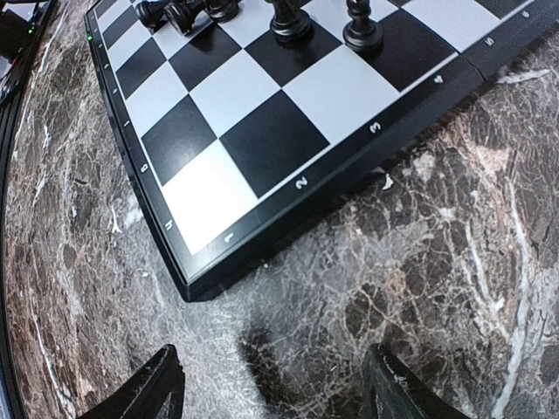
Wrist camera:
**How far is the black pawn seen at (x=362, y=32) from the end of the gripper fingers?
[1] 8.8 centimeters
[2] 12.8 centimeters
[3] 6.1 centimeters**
2

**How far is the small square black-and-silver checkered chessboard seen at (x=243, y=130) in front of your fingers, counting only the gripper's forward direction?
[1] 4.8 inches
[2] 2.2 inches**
2

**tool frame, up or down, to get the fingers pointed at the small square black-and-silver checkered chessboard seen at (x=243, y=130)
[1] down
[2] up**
2

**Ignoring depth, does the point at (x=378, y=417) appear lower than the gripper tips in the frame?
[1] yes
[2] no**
1

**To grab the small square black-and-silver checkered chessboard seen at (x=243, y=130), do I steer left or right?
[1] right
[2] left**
2

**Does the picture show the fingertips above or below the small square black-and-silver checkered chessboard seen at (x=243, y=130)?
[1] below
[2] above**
1

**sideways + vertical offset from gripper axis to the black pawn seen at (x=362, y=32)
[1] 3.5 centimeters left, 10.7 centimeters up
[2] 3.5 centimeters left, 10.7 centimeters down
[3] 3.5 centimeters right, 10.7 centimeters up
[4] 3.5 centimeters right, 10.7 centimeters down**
3

